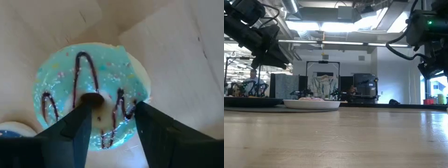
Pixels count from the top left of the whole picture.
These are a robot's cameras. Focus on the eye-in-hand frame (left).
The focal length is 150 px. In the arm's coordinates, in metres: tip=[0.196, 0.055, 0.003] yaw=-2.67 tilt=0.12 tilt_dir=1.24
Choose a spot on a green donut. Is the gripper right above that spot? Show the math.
Green donut: at (92, 93)
Spot straight below the gripper: (116, 109)
Error right in the picture ≈ -0.016 m
Error up in the picture ≈ 0.017 m
Picture right, in the arm's axes = (cos(yaw), sin(yaw)) = (cos(-2.67), sin(-2.67)) = (-0.891, -0.454)
Picture up, in the arm's axes = (-sin(yaw), cos(yaw)) = (0.454, -0.891)
Move = error right × picture right + error up × picture up = -0.016 × (-0.891, -0.454) + 0.017 × (0.454, -0.891) = (0.022, -0.008) m
Goal = tip + move = (0.196, 0.055) + (0.022, -0.008) = (0.218, 0.047) m
Length of the move = √(0.022² + (-0.008)²) = 0.023 m
Lined up (within 0.02 m)? 0.023 ≥ 0.02, so no
